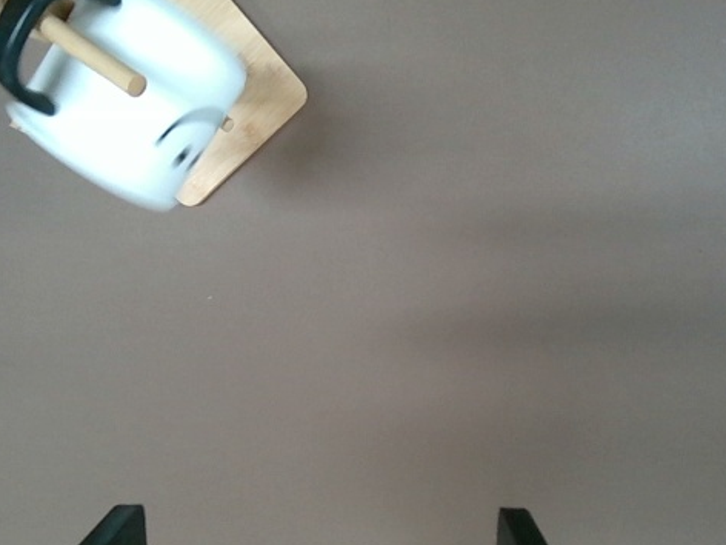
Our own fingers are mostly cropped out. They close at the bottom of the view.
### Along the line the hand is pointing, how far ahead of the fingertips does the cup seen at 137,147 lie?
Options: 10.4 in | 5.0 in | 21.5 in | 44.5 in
5.0 in

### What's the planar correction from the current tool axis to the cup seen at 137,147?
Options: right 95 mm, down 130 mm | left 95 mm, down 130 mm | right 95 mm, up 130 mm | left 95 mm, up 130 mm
left 95 mm, up 130 mm

